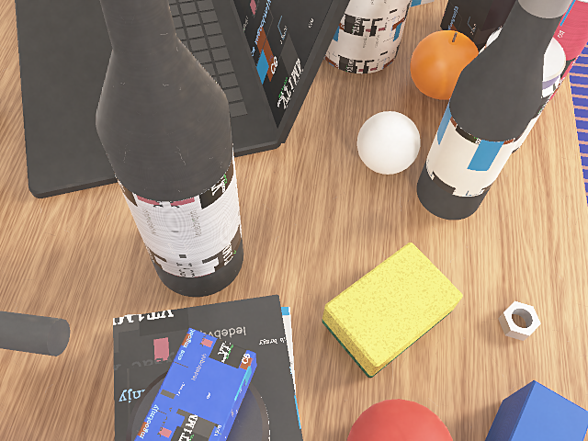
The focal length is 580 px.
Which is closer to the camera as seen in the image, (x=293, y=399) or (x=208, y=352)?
(x=208, y=352)

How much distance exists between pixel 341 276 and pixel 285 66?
0.191 meters

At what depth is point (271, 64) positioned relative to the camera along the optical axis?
53.9cm

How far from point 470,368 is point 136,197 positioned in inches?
11.29

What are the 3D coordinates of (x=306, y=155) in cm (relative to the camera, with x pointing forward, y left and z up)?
(54.8, -1.2, 6.2)

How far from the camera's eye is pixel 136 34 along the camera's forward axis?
0.261 m

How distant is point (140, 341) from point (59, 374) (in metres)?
0.088

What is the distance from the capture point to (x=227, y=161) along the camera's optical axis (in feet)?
1.150

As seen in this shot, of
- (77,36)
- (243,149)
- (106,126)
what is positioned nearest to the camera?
(106,126)

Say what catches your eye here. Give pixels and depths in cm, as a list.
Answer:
- ball [389,142]: 49.5 cm
- nut [525,314]: 46.8 cm
- sponge [390,309]: 43.6 cm

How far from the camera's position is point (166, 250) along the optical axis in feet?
1.319

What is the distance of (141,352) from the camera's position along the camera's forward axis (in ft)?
1.303

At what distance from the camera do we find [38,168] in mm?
517

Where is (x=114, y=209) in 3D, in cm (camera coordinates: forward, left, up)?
(51.2, 16.0, 0.9)

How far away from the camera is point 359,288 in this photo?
444 mm

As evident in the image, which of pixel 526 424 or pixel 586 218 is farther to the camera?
pixel 586 218

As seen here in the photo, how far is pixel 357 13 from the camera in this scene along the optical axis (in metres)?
0.529

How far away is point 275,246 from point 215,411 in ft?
0.659
